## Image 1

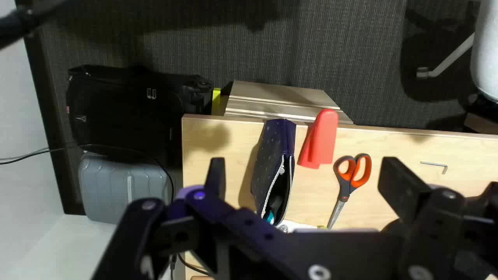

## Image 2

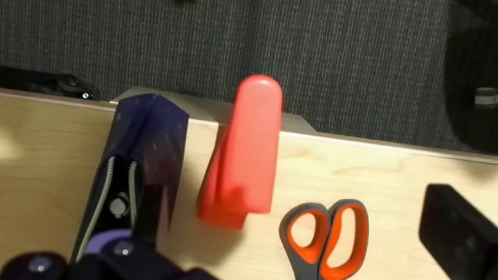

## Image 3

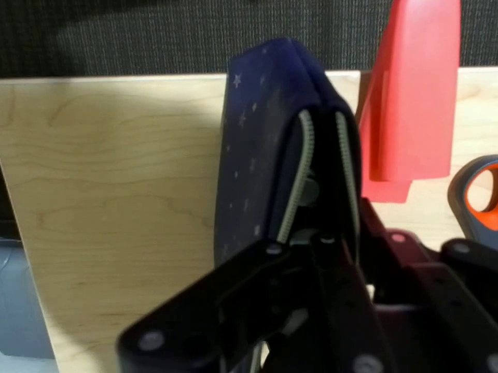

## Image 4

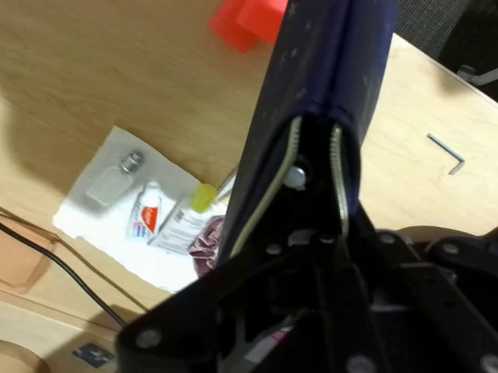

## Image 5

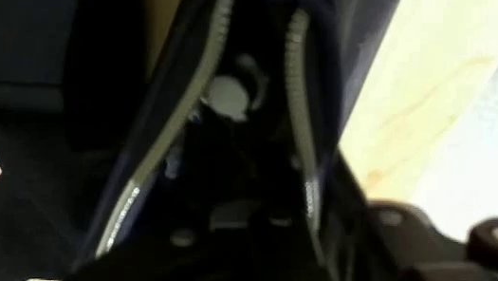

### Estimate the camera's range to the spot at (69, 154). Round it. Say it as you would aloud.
twenty-seven centimetres

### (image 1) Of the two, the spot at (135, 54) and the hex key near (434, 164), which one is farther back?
the spot at (135, 54)

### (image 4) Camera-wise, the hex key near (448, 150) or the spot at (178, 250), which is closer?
the hex key near (448, 150)

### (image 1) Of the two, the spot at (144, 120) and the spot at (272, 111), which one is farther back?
the spot at (144, 120)

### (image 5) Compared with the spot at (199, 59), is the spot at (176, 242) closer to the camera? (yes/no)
yes

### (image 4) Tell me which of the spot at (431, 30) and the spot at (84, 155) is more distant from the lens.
the spot at (431, 30)

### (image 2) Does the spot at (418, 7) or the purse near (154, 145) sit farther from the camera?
the spot at (418, 7)

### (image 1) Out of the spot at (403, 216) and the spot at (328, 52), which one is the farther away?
the spot at (328, 52)

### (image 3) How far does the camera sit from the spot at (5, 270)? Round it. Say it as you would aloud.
ninety-eight centimetres

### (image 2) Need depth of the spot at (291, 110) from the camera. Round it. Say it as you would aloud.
one hundred thirteen centimetres

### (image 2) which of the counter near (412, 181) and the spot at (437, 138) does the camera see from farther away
the spot at (437, 138)

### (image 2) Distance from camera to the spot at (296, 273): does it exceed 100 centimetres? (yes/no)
no

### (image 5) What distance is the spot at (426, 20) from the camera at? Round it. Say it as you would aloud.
twenty-six centimetres

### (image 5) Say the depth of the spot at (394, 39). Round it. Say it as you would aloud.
twenty-seven centimetres

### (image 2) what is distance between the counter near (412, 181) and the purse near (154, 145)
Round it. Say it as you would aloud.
twenty-three centimetres

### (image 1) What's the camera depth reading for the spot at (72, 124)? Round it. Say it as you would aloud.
one hundred thirteen centimetres

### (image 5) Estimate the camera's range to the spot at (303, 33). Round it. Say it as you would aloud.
fourteen centimetres

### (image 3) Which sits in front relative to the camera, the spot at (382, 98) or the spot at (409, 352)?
the spot at (409, 352)

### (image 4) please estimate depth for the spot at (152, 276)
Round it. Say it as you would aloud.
fifty-two centimetres

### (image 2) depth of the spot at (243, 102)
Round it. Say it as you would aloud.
thirty-seven centimetres

